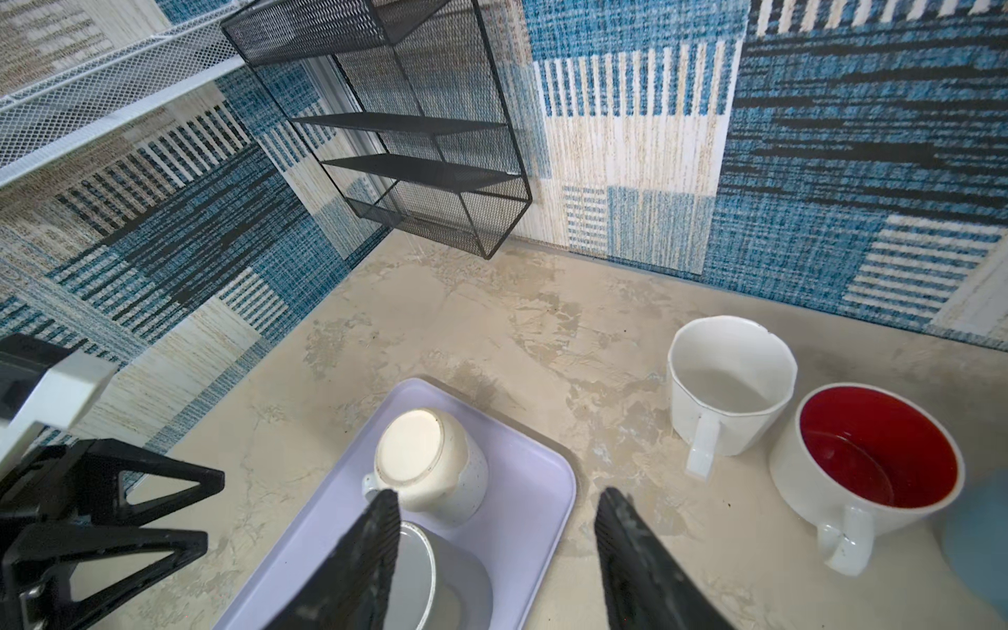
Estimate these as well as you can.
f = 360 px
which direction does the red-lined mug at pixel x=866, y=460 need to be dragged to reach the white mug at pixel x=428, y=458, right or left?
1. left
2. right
1
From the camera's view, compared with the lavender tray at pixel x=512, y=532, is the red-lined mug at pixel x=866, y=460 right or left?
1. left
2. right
2
